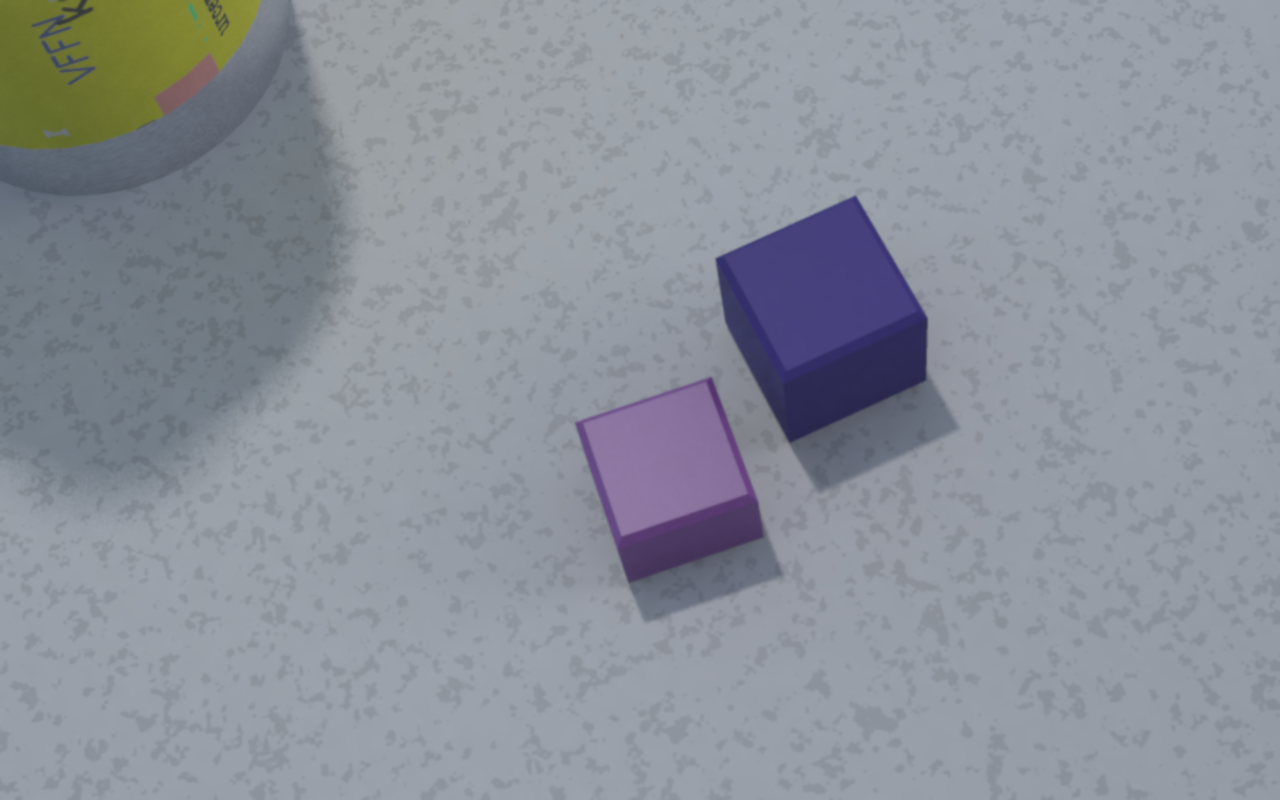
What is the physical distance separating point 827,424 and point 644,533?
38 millimetres

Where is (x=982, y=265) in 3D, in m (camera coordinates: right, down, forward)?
(0.054, -0.021, 0.342)

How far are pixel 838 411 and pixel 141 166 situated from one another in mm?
124

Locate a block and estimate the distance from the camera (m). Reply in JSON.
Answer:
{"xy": [670, 479], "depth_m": 0.314}

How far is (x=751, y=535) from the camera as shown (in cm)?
32.3

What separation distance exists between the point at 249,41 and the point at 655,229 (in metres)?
0.075

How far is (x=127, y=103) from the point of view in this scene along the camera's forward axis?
1.135 feet

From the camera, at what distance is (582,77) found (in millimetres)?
365

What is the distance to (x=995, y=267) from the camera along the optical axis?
0.342m

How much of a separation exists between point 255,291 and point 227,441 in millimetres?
27

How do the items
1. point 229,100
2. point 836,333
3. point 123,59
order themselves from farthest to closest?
point 229,100 → point 123,59 → point 836,333

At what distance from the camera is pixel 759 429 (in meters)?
0.334

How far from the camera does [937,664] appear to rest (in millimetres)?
316

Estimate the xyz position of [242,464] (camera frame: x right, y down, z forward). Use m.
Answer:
(-0.062, 0.010, 0.341)

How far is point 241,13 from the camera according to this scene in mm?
354

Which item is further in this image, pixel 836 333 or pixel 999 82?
pixel 999 82

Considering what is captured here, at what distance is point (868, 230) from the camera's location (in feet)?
1.052

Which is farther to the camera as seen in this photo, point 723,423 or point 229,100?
point 229,100
